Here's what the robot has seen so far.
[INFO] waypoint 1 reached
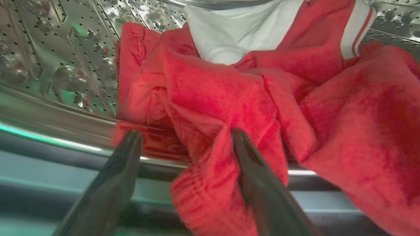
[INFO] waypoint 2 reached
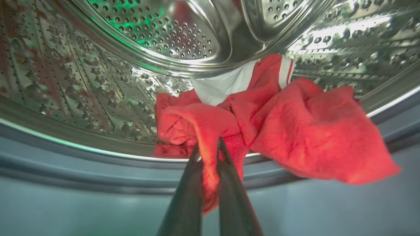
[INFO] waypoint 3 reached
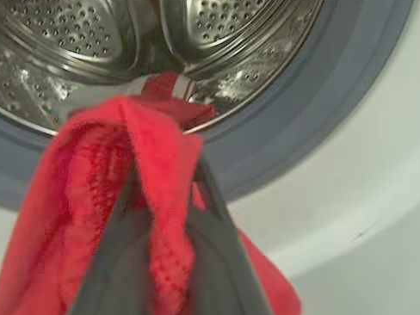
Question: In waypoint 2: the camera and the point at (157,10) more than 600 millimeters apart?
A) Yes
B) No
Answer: B)

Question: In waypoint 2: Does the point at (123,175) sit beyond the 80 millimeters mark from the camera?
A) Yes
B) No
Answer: A)

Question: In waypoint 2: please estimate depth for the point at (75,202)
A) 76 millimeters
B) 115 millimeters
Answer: B)

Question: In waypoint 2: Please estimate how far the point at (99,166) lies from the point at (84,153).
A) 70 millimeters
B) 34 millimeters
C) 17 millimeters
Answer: C)

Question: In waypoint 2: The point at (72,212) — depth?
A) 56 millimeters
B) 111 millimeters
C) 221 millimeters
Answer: B)

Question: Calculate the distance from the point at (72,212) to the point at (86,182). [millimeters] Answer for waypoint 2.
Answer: 23 millimeters.

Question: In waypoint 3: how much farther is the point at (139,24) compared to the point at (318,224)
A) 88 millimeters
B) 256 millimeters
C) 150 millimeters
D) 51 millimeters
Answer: B)

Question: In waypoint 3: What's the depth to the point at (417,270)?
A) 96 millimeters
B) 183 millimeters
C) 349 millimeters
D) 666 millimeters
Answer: C)

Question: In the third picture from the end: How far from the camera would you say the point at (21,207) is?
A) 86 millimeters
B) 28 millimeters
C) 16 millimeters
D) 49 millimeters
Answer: A)

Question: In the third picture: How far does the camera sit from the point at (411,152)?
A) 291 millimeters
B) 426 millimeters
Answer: A)

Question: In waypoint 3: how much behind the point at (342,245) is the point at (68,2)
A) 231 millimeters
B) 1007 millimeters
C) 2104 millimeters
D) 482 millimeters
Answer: A)

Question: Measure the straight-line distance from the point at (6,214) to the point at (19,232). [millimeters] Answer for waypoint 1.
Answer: 9 millimeters.

